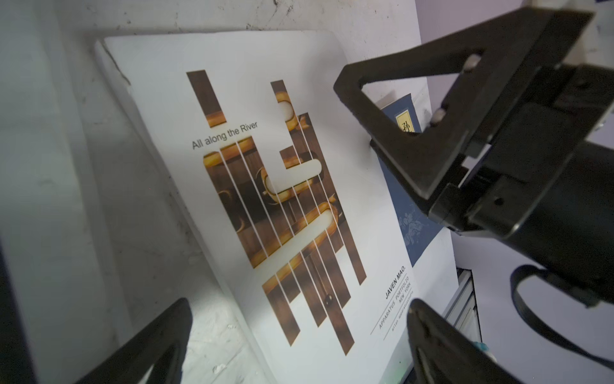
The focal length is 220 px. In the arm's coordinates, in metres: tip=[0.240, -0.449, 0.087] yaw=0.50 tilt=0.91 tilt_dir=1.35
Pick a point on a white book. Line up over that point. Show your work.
White book: pixel (252, 135)
Where the gripper would land: (242, 284)
Offset right in the image: about -0.004 m
Offset up in the image: about 0.091 m
Image right, in the arm's axes = (cos(yaw), sin(yaw)) = (cos(0.50), sin(0.50)) = (0.878, 0.479)
Image up, in the arm's axes = (-sin(yaw), cos(yaw)) = (-0.479, 0.878)
Move = offset right * image right + offset up * image up = -0.004 * (0.878, 0.479) + 0.091 * (-0.479, 0.878) = (-0.047, 0.078) m
New position = tip + move = (0.240, -0.449) + (-0.047, 0.078) = (0.193, -0.371) m
Length of the move = sqrt((-0.047)^2 + 0.078^2) = 0.091 m
Lined up before the move (within 0.02 m)? 0.091 >= 0.02, so no
